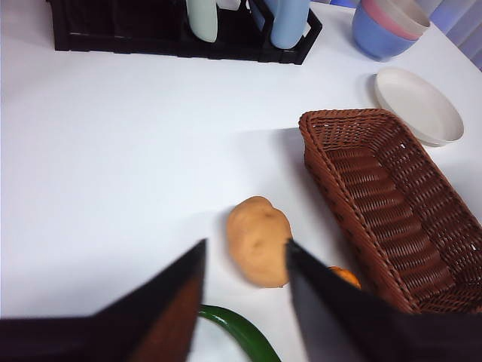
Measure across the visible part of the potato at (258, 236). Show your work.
Real size ≈ 8.9 cm
Edges: (258, 196), (258, 286)
Size in pixels = 286 - 196 = 90 px
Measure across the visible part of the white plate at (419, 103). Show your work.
Real size ≈ 19.5 cm
Edges: (378, 71), (456, 140)
Size in pixels = √((456 - 378)² + (140 - 71)²) = 104 px
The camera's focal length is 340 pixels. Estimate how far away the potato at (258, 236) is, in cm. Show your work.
Depth = focal length × real size / size in pixels = 340 × 8.9 / 90 = 33.6 cm
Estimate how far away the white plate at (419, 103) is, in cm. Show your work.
Depth = focal length × real size / size in pixels = 340 × 19.5 / 104 = 63.8 cm
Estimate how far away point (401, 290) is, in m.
0.31
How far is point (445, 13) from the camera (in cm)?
106.2
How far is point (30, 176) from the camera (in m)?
0.34
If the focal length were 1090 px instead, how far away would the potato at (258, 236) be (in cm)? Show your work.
Depth = focal length × real size / size in pixels = 1090 × 8.9 / 90 = 107.8 cm
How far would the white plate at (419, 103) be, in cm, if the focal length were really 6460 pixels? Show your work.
Depth = focal length × real size / size in pixels = 6460 × 19.5 / 104 = 1211.2 cm
